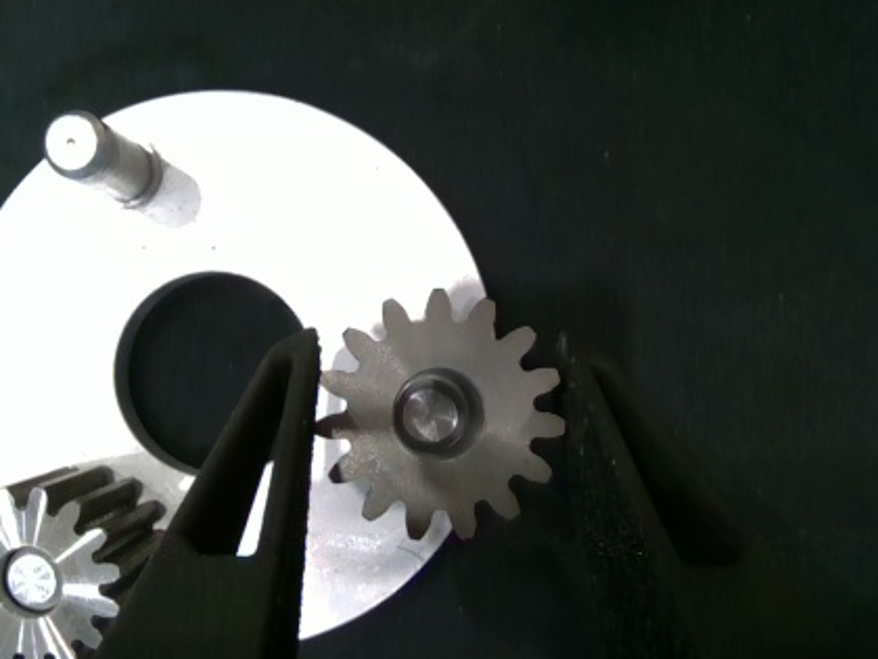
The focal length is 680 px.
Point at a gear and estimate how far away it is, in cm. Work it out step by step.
Location: (442, 421)
Endpoints: (442, 291), (442, 509)
Size in pixels = 509 − 291 = 218 px
True size ≈ 3.9 cm
Depth = focal length × true size ÷ size in pixels = 680 × 3.9 ÷ 218 = 12.2 cm
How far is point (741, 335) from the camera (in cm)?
16.2
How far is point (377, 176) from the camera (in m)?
0.16
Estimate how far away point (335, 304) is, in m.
0.16
